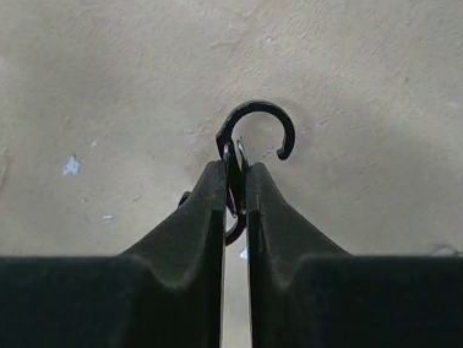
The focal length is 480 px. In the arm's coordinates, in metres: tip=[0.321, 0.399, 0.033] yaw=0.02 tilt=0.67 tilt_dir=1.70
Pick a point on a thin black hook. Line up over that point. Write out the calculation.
Thin black hook: at (257, 107)
Going straight down, the gripper lands at: (241, 159)
Error right in the picture ≈ 0.005 m
Error up in the picture ≈ 0.018 m
Picture right, in the arm's axes = (cos(yaw), sin(yaw)) = (cos(0.02), sin(0.02)) = (1.000, 0.020)
Picture up, in the arm's axes = (-sin(yaw), cos(yaw)) = (-0.020, 1.000)
Move = error right * picture right + error up * picture up = 0.005 * (1.000, 0.020) + 0.018 * (-0.020, 1.000) = (0.005, 0.018) m
Goal = tip + move = (0.321, 0.399) + (0.005, 0.018) = (0.326, 0.417) m
Length of the move = sqrt(0.005^2 + 0.018^2) = 0.019 m
Lined up before the move (within 0.02 m)? 0.019 < 0.02, so yes
